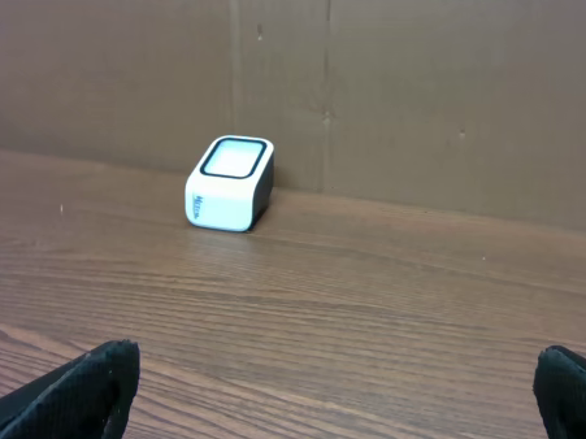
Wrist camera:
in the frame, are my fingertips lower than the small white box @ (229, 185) Yes
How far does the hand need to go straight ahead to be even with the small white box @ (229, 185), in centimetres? About 41.2 centimetres
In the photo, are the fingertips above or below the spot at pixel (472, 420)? Above
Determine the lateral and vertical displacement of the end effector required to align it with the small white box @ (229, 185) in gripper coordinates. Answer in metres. 0.135 metres to the left, 0.115 metres down
